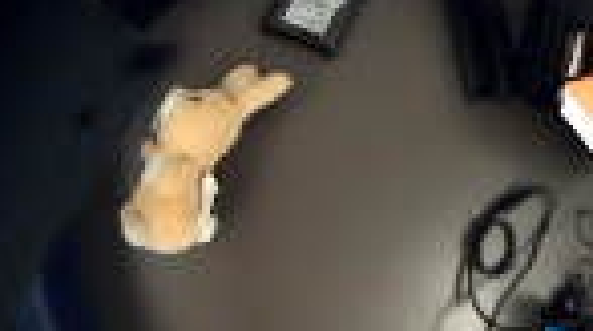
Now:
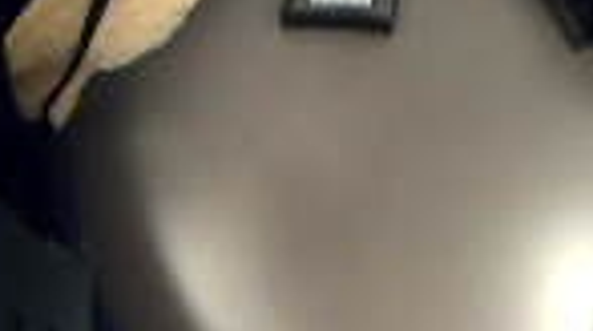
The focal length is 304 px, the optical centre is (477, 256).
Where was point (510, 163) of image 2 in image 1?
[391, 175]
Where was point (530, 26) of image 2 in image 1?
[443, 76]
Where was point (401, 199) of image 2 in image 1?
[301, 179]
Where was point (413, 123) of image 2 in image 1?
[326, 128]
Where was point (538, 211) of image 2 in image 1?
[405, 216]
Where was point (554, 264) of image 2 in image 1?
[410, 260]
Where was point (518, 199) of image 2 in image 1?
[390, 203]
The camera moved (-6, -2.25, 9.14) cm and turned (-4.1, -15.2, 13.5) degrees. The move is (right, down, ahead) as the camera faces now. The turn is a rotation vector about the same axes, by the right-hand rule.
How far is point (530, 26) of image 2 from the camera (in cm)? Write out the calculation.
In image 1: (443, 76)
Lens distortion: too large to triangulate
Depth ≈ 25.0 cm
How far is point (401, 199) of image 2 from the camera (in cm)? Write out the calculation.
In image 1: (301, 179)
Lens distortion: too large to triangulate
Depth ≈ 22.0 cm
